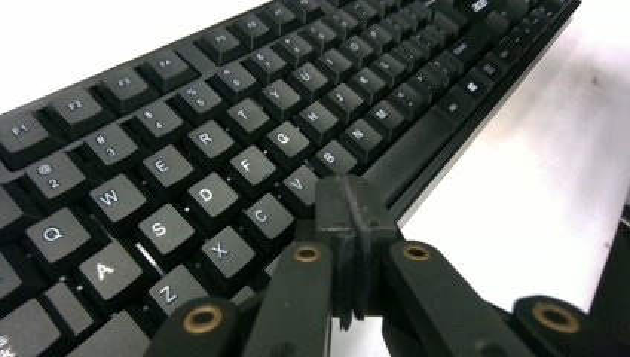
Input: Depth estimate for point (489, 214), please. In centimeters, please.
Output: approx. 16.2 cm
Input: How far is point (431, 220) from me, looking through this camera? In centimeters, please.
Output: approx. 15.3 cm
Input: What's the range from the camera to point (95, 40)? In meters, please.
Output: approx. 0.165 m
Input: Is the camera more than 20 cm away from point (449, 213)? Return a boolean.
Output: false
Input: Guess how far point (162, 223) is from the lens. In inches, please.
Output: approx. 4.2 in
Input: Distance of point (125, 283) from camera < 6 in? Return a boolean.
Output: true
